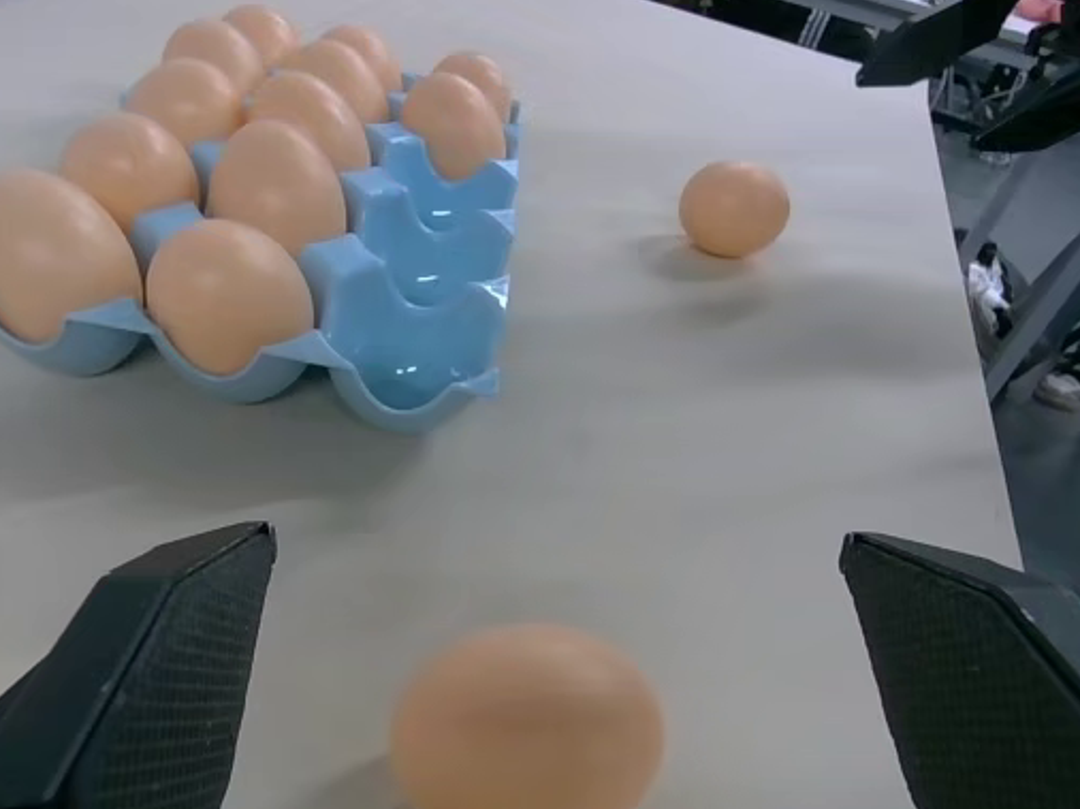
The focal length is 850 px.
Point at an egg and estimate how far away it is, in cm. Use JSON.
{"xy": [48, 255], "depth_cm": 21.0}
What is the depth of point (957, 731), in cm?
7.7
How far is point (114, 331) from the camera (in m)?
0.225
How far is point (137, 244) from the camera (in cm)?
21.6
